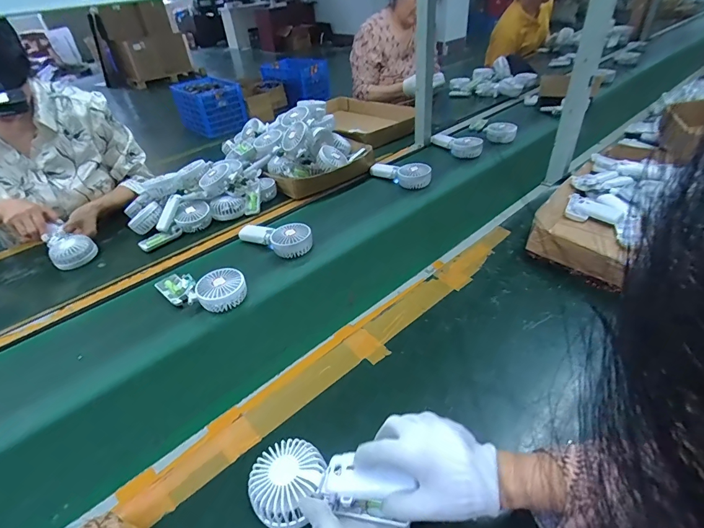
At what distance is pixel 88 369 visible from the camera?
63.8 cm

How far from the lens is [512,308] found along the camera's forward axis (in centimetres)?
64.8

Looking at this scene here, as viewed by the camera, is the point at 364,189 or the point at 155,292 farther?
the point at 364,189

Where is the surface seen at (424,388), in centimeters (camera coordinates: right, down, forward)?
(10.2, 17.5, 53.8)

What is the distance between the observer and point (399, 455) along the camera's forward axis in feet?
1.200

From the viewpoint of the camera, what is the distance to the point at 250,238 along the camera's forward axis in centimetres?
86.2

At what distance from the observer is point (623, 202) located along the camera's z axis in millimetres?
830

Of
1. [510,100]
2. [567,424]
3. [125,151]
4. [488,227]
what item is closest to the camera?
[567,424]

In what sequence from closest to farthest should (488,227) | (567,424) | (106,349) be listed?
(567,424) → (106,349) → (488,227)

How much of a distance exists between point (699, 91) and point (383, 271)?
1.371m

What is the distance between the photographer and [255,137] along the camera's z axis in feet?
3.556

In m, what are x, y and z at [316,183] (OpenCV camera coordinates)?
(-0.093, -0.215, 1.019)

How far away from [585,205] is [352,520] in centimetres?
78.3

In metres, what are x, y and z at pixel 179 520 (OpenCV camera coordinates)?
(-0.198, 0.294, 0.438)

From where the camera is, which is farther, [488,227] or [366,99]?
[366,99]

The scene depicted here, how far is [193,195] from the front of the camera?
3.063ft

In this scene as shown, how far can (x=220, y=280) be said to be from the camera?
71.4cm

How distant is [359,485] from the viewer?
1.246 ft

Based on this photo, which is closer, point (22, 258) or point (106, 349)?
point (106, 349)

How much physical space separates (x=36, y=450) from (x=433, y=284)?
665 mm

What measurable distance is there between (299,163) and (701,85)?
1440 mm

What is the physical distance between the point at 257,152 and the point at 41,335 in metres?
0.665

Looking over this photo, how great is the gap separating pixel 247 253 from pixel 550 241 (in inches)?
24.02
